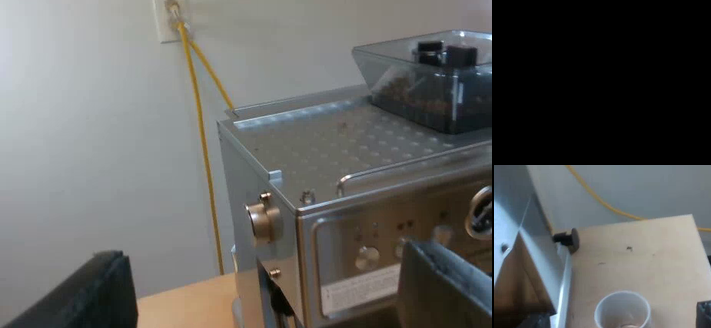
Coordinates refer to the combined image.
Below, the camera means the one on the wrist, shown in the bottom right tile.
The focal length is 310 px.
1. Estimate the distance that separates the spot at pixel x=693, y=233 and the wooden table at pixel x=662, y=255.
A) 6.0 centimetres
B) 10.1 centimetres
B) 10.1 centimetres
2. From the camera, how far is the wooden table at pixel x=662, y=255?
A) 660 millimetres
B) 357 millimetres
A) 660 millimetres
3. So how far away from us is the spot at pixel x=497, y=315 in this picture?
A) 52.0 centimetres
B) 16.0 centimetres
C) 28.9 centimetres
A) 52.0 centimetres
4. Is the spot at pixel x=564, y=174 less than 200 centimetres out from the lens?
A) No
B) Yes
B) Yes
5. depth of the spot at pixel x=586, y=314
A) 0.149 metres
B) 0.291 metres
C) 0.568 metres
C) 0.568 metres
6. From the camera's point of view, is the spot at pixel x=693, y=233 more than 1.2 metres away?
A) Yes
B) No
B) No
